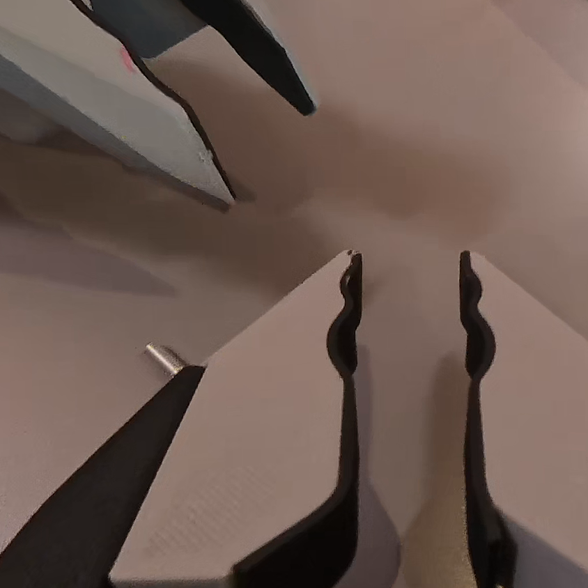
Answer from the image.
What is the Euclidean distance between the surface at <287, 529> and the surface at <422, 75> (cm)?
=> 25.3 cm.
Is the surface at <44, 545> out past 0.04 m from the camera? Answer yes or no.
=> Yes.
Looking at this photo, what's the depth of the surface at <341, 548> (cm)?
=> 7.3 cm.
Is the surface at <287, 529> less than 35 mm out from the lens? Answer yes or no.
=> No.
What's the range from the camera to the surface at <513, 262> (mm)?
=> 216 mm.
